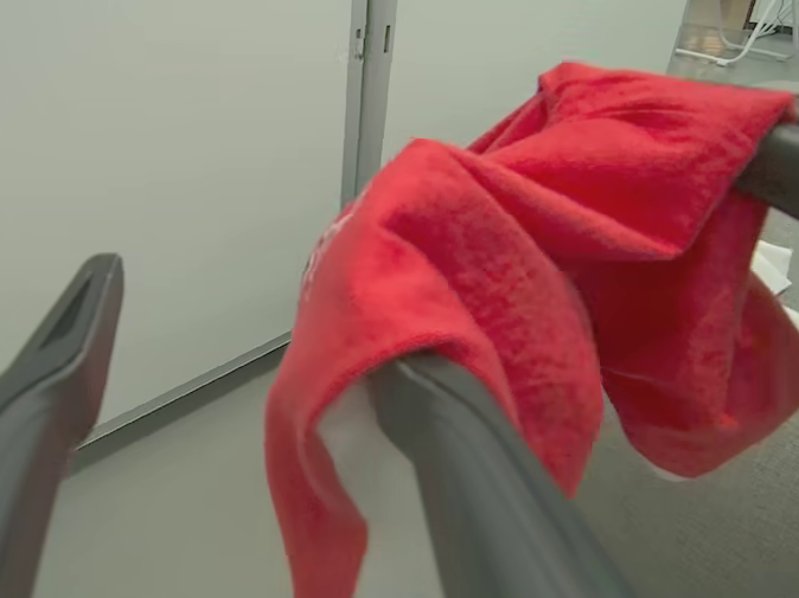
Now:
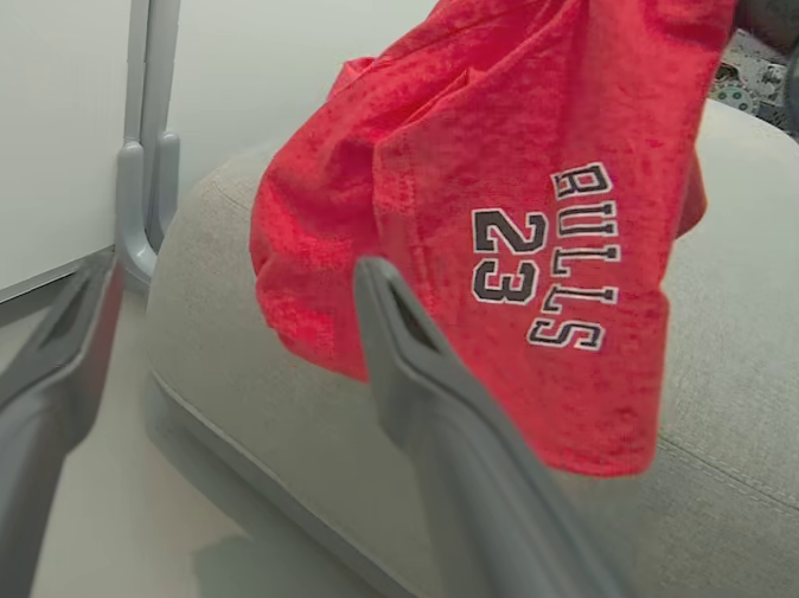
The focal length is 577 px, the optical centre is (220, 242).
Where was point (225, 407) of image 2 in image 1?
hidden
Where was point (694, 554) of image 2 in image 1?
out of view
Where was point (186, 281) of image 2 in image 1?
hidden
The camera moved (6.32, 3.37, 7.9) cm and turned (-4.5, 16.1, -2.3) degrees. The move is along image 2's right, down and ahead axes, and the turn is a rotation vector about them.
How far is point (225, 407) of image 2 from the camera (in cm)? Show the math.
Same point in image 1: hidden, so can't triangulate
Estimated depth ≈ 52.7 cm
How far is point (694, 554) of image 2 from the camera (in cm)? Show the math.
Same point in image 1: out of view, so can't triangulate
Estimated depth ≈ 31.9 cm
